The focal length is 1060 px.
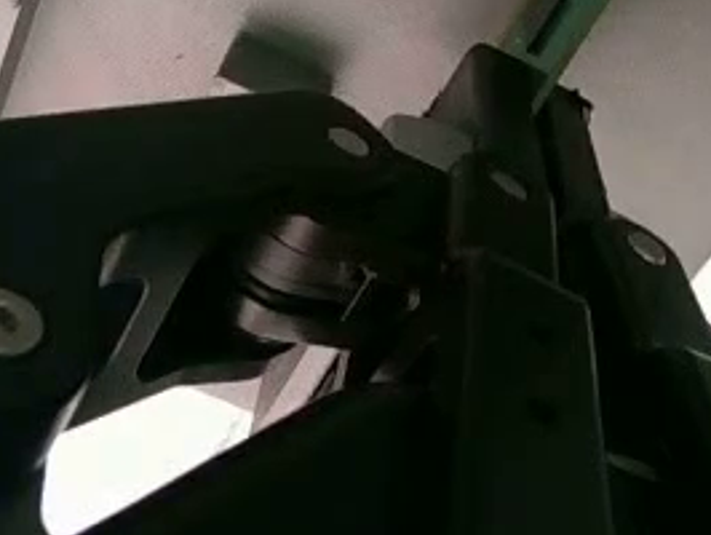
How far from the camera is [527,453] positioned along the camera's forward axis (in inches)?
3.08

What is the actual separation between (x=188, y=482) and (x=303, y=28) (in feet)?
0.335

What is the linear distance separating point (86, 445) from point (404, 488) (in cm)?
17.0

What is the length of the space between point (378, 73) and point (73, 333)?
3.87 inches

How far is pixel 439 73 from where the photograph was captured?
16.6 cm

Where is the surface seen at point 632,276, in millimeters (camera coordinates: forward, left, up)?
(120, -32, -1)

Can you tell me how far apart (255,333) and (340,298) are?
0.010 metres

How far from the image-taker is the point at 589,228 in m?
0.127

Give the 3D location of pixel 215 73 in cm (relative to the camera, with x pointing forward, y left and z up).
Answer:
(16.9, 2.2, 3.1)

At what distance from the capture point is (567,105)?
0.151 m

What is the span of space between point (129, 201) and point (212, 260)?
0.063 ft

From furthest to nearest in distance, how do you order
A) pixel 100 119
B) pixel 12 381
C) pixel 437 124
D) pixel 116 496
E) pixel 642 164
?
pixel 116 496
pixel 642 164
pixel 437 124
pixel 100 119
pixel 12 381

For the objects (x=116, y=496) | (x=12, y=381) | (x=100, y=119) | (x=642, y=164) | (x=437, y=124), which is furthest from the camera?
(x=116, y=496)

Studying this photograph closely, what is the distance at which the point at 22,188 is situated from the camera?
0.088 metres

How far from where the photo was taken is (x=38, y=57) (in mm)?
171

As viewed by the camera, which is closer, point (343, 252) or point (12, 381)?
point (12, 381)

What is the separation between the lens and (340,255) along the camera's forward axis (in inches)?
4.42

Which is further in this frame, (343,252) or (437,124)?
(437,124)

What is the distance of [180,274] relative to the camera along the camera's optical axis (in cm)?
10.3

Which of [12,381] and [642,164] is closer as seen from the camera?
[12,381]

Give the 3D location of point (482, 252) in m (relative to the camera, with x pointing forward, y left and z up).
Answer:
(0.099, -0.012, 0.001)

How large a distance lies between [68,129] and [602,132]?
0.099 meters

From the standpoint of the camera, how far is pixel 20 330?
0.250 feet
